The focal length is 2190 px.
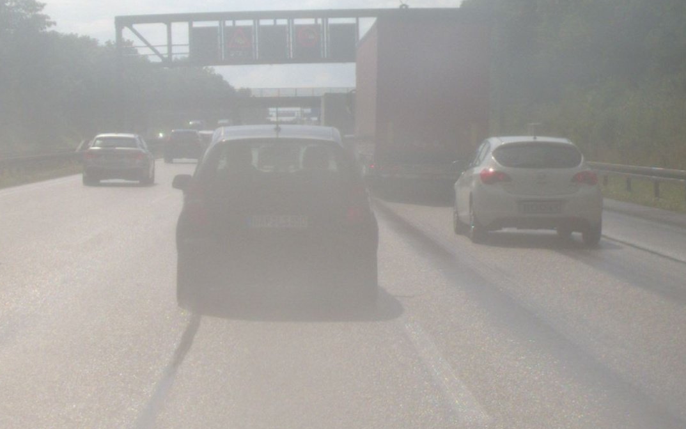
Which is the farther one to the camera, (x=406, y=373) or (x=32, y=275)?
(x=32, y=275)

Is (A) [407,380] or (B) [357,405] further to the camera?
(A) [407,380]

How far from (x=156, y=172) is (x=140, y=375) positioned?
4732 centimetres

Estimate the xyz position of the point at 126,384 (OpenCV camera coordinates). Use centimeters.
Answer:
(-129, 101, 1310)

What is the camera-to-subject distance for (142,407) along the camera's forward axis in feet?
39.1

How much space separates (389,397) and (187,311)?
581 centimetres

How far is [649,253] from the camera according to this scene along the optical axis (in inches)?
1084

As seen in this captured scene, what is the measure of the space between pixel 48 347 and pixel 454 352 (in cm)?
288

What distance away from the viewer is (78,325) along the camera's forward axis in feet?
55.7

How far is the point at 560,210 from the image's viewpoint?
95.7 feet

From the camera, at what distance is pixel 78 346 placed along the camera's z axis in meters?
15.4

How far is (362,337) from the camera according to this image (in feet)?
53.2

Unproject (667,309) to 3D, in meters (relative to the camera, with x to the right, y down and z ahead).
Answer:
(2.78, 0.81, 18.85)

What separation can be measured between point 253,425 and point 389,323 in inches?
241

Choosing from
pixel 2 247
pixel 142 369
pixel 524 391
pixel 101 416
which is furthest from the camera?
pixel 2 247

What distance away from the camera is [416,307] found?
1876 centimetres

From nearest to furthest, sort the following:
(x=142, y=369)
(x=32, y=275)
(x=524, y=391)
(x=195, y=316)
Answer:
(x=524, y=391), (x=142, y=369), (x=195, y=316), (x=32, y=275)

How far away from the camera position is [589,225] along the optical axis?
95.3ft

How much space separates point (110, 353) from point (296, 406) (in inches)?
122

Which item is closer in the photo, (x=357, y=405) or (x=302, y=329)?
(x=357, y=405)

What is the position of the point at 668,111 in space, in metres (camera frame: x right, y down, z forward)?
(10.70, -3.37, 72.23)

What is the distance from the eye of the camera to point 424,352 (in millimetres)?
15137

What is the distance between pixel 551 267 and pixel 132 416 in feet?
44.3
